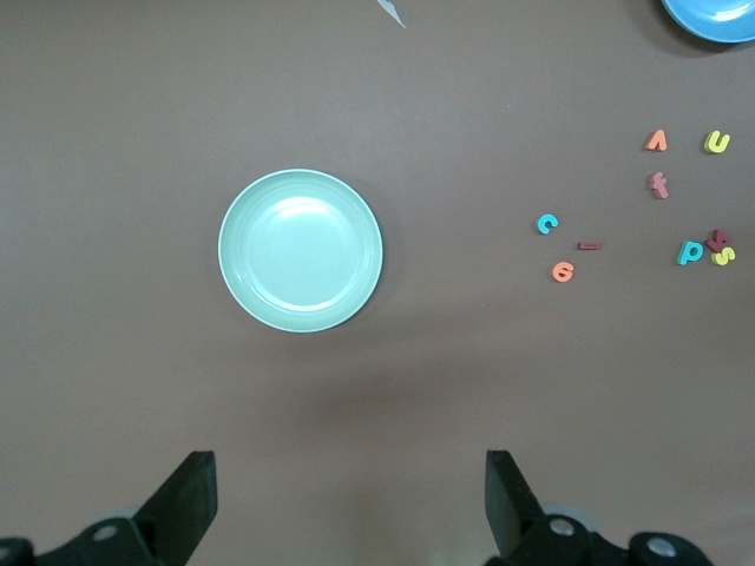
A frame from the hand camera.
The planar move that aligns the end effector with the green plate located at (301, 250) is 8.9 centimeters left and 7.3 centimeters up.
Projected onto the approach axis, the distance from the fingertips to the green plate located at (301, 250) comes to 41.0 centimeters.
